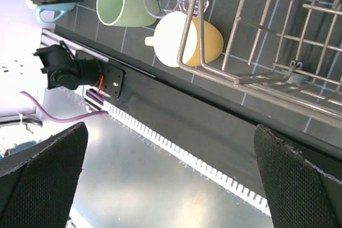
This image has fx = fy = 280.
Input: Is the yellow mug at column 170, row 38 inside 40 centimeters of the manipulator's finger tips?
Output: Yes.
